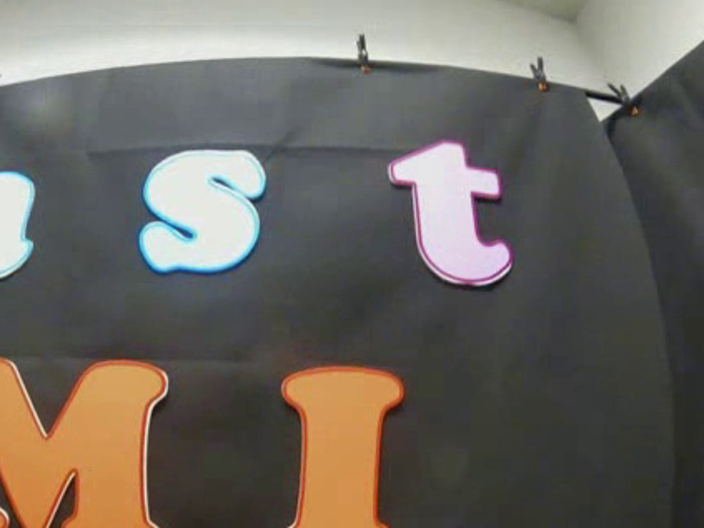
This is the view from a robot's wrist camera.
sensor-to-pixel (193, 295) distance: 0.772 m.
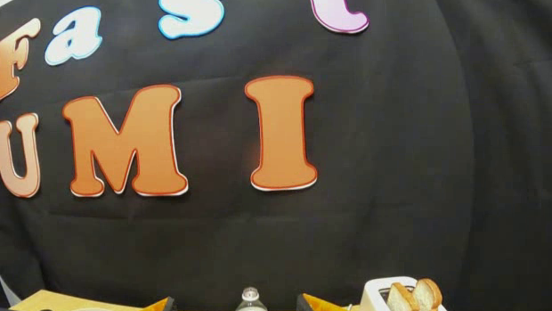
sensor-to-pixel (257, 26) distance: 0.718 m.
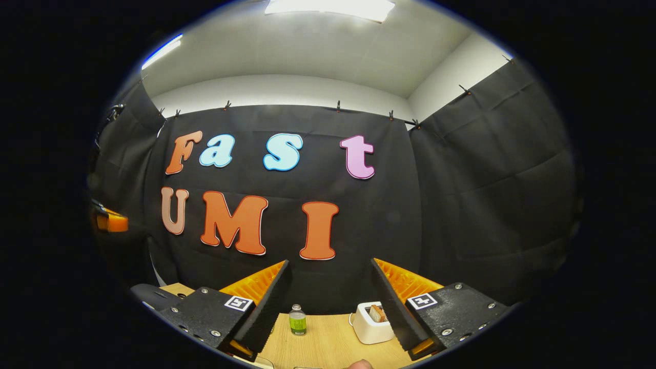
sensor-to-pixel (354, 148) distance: 0.919 m.
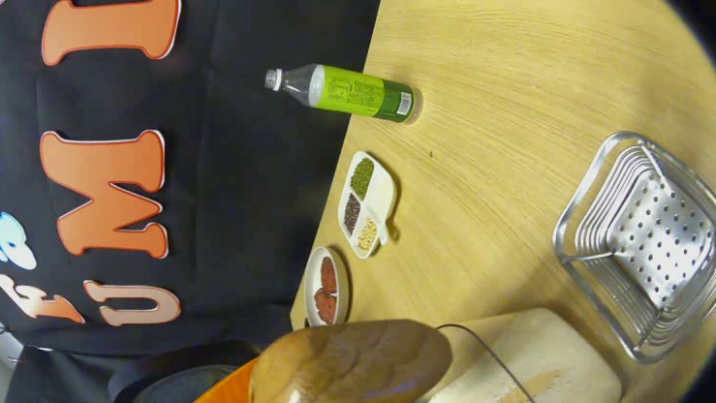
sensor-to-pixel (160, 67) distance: 0.462 m.
